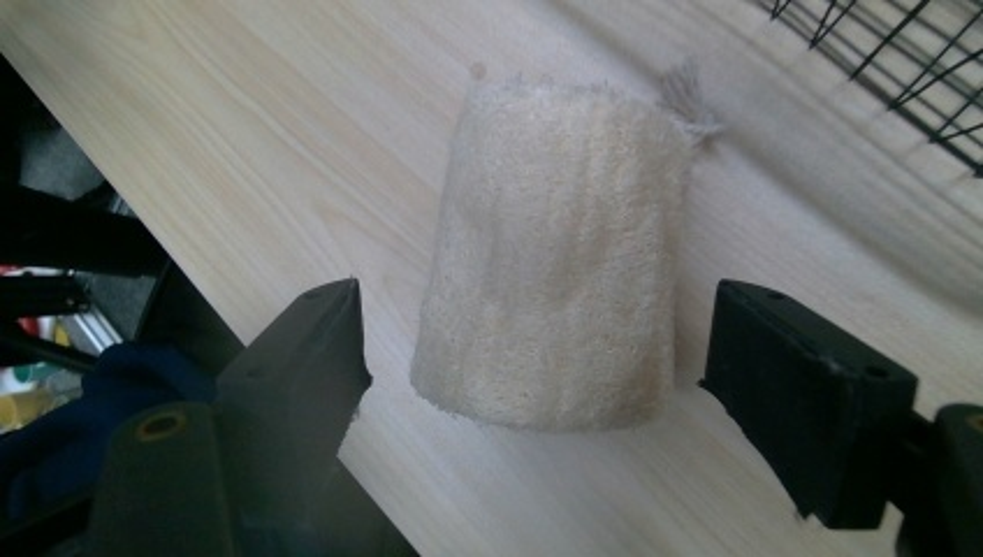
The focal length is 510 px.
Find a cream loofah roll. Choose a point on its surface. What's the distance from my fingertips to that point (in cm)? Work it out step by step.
Where the fingertips would meet: pixel (530, 307), depth ~ 11.2 cm
Cream loofah roll: pixel (555, 268), depth ~ 10.9 cm
Forward = object depth - fingertip depth = 10.9 - 11.2 = -0.3 cm
Right of the fingertips ~ 0.5 cm
Down from the fingertips ~ -0.9 cm
Straight-line distance = sqrt(forward**2 + right**2 + down**2) = sqrt((-0.3)**2 + 0.5**2 + (-0.9)**2) = 1.1 cm
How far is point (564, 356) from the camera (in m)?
0.109
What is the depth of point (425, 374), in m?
0.119
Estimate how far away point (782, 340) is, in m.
0.077
